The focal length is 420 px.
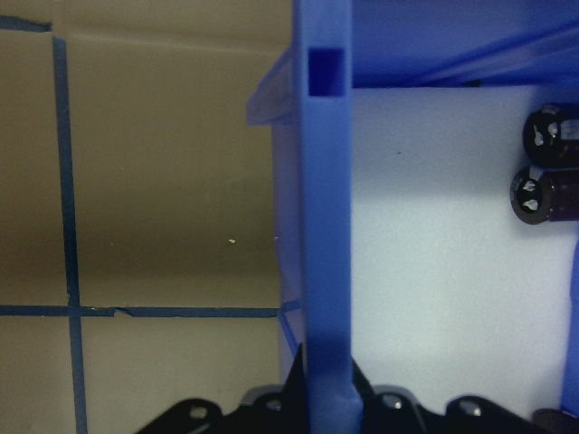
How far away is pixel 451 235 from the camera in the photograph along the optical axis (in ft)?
1.051

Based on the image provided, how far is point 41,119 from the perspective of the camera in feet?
1.104

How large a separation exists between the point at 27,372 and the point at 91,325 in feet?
0.250

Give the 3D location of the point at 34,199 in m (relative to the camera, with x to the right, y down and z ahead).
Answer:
(-0.216, -0.014, 0.349)

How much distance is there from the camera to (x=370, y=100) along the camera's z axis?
0.293 m

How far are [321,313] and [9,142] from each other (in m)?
0.342

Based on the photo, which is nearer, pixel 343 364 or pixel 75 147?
pixel 343 364

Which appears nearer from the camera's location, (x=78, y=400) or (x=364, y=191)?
(x=364, y=191)

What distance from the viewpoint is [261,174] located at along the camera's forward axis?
36.3 cm

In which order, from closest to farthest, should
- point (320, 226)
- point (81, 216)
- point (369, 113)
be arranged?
point (320, 226)
point (369, 113)
point (81, 216)

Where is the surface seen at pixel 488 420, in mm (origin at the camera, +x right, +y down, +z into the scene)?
(47, 49, 101)

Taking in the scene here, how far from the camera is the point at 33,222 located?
35.3cm

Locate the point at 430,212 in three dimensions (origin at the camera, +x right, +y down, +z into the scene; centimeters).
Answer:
(10.3, -0.3, 31.5)

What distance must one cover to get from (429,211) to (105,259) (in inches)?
10.83

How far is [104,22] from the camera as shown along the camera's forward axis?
0.325 meters

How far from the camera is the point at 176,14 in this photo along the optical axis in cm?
32.9

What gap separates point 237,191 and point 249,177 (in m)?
0.016

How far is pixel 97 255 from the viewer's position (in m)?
0.365

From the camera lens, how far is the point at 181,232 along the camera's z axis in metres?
0.368

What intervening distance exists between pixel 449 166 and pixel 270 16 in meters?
0.185

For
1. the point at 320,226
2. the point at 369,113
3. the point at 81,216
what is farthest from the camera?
the point at 81,216

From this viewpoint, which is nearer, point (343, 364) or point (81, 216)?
point (343, 364)

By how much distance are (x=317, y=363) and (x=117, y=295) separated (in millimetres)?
316
